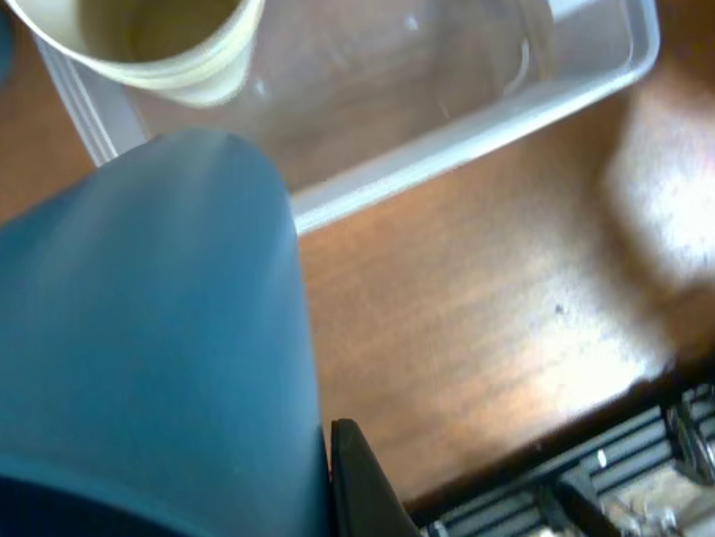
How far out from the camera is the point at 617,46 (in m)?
0.315

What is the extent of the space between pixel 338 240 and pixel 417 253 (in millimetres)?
63

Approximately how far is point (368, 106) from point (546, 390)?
27.9 centimetres

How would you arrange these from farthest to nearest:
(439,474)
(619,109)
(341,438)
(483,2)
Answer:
(439,474), (619,109), (483,2), (341,438)

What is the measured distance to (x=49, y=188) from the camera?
35.0cm

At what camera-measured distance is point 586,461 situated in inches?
17.44

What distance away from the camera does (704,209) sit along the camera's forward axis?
17.29 inches

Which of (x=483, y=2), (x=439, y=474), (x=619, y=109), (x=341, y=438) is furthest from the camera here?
(x=439, y=474)

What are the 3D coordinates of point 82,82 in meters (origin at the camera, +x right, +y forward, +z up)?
(-0.146, 0.262, 0.098)

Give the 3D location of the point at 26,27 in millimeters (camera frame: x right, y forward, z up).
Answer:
(-225, 330, 163)

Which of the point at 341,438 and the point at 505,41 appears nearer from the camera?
the point at 341,438

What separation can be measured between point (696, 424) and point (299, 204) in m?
0.385

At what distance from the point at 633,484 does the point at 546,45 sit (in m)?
0.375

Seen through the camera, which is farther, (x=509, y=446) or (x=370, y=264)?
(x=509, y=446)

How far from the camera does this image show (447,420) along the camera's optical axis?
1.424 ft

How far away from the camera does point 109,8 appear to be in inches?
10.64

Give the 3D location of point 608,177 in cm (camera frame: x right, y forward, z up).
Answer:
(20.0, 42.0, 7.3)

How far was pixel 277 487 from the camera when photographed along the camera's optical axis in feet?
0.216

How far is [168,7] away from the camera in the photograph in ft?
1.064

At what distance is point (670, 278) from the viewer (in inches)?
17.53

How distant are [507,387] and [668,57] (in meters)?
0.291

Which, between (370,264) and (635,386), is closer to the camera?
(370,264)

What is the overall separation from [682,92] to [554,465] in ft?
1.048
